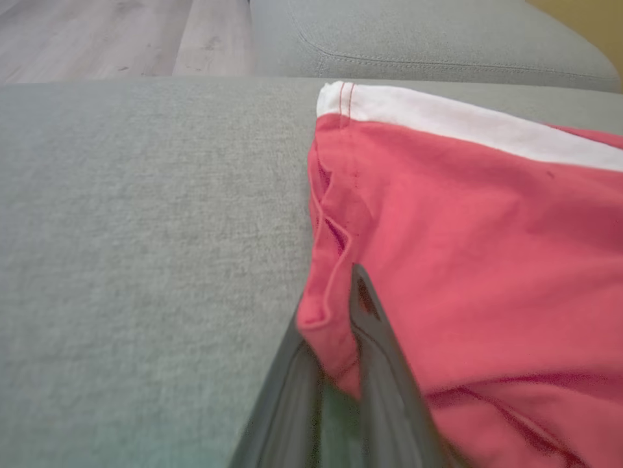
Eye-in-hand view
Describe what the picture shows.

A dark two-fingered gripper pinches the edge of a red cloth item with a white band, which lies on a grey-green upholstered surface with a pale wood-look floor behind it.

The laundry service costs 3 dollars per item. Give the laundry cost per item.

3 dollars

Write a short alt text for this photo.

Gripper pinching red and white cloth

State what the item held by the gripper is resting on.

a grey-green fabric surface

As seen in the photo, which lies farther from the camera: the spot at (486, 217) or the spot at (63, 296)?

The spot at (486, 217) is deeper.

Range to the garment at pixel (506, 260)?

Somewhere near 11.1 cm.

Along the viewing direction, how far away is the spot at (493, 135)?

Roughly 16.1 cm.

